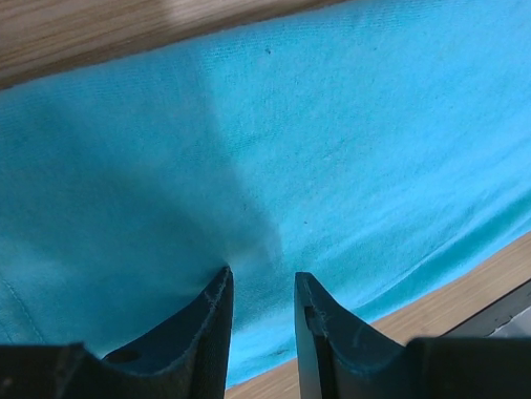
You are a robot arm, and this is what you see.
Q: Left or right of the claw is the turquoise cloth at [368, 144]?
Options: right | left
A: right
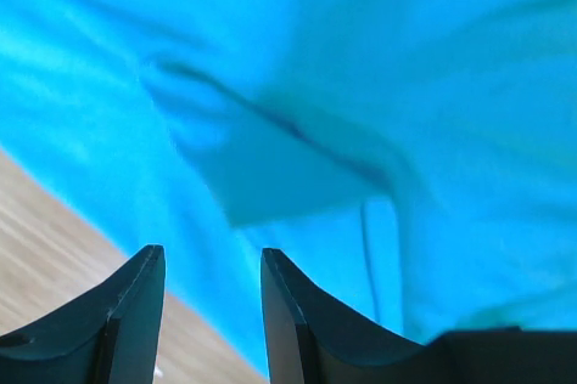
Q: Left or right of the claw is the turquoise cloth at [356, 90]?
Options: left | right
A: right
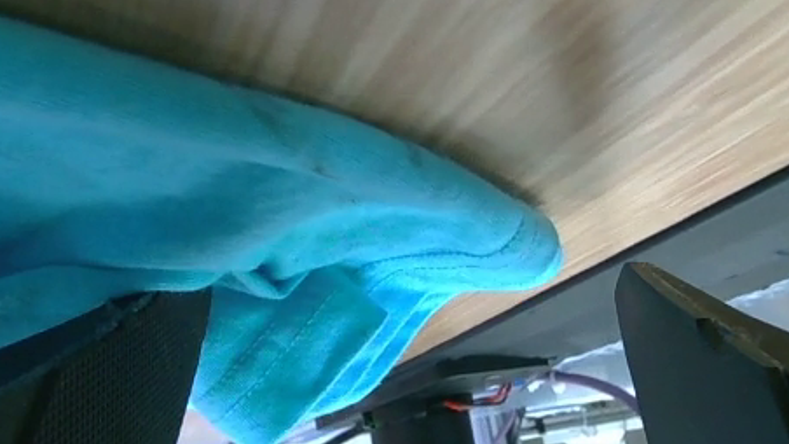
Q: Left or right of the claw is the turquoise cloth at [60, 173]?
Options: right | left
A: left
